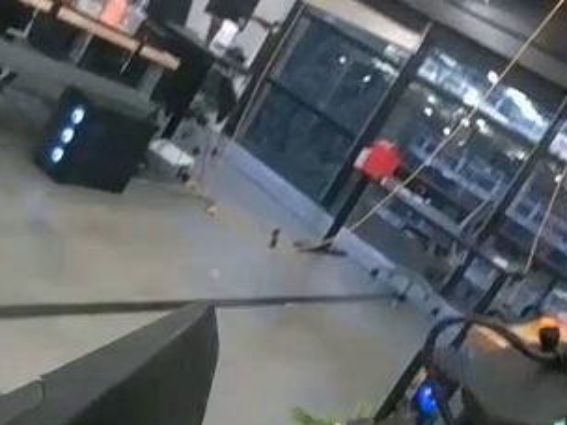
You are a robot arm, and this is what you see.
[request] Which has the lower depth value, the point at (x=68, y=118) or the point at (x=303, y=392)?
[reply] Comparing the point at (x=68, y=118) and the point at (x=303, y=392), the smaller distance from the camera belongs to the point at (x=303, y=392).
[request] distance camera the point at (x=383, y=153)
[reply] The point at (x=383, y=153) appears at a camera distance of 4.35 m.
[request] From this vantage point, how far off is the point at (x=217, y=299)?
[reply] The z-distance from the camera to the point at (x=217, y=299) is 3.15 m.
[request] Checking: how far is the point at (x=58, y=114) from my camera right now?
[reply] The estimated depth of the point at (x=58, y=114) from the camera is 3.52 m.
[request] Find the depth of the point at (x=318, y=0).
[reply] The range from the camera to the point at (x=318, y=0) is 5.28 m.
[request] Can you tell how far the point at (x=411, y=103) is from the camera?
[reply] The picture puts the point at (x=411, y=103) at a depth of 4.75 m.
